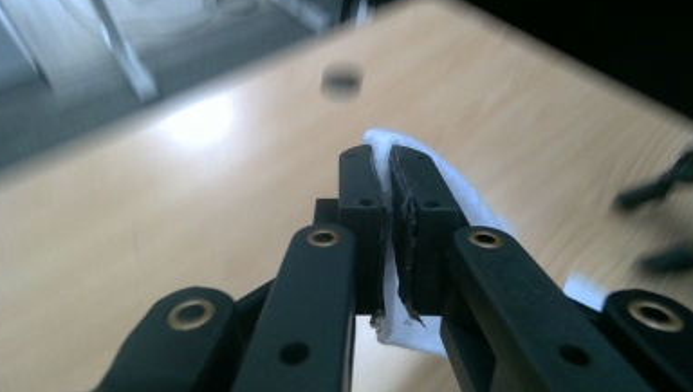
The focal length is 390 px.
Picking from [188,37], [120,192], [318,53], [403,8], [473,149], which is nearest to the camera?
[120,192]

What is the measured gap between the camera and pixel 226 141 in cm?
41.4

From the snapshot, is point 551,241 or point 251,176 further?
point 251,176

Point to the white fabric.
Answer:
[464,197]

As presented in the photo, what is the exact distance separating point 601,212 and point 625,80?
594 millimetres

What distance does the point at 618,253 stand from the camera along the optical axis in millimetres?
335

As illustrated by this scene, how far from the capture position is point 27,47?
4.529 feet

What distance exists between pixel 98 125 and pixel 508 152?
1.440 m

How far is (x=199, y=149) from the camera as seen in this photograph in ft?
1.334

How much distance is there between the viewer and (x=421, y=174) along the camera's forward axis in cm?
9.8

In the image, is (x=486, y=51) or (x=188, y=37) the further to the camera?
(x=188, y=37)

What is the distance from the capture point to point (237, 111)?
0.443m

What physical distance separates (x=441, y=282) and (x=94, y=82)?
1799 millimetres

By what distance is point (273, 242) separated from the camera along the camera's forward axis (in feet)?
1.115

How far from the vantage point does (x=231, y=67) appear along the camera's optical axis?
5.293ft

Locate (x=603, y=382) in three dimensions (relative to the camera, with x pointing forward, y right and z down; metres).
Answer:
(0.046, 0.031, 0.022)

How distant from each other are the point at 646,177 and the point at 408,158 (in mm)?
402

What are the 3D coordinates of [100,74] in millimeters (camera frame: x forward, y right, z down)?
(1540, -965, -475)
